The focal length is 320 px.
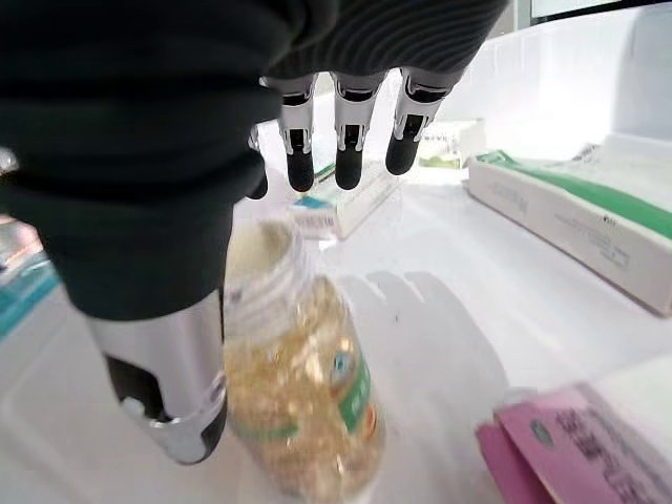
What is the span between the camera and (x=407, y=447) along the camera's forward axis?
13.3cm

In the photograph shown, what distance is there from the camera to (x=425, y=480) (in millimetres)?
122

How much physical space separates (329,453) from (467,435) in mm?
60

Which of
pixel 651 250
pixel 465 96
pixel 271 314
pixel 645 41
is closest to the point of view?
pixel 271 314

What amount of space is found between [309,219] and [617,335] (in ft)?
0.734

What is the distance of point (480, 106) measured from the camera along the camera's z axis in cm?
39.0

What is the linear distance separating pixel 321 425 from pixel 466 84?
41.3cm

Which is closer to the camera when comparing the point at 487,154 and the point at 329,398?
the point at 329,398

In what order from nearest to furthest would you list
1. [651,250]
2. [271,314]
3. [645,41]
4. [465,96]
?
[271,314]
[651,250]
[645,41]
[465,96]

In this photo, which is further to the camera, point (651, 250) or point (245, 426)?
point (651, 250)

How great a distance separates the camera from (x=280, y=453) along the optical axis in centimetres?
10.6

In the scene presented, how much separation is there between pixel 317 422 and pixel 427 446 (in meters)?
0.057

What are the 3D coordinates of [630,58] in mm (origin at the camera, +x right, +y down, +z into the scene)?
(283, -188, 297)

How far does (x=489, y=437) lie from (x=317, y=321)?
0.065 m

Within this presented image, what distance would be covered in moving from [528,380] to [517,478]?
0.062 metres

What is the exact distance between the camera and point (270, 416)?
0.329ft

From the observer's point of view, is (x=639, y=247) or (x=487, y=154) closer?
(x=639, y=247)

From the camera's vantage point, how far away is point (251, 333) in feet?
0.314

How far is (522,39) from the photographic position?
0.367m

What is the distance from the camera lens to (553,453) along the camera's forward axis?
91mm

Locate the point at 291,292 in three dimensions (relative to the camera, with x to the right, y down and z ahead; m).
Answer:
(-0.012, 0.011, 0.099)

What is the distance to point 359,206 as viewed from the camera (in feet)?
0.987

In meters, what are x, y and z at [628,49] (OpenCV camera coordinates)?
(0.281, -0.196, 0.297)
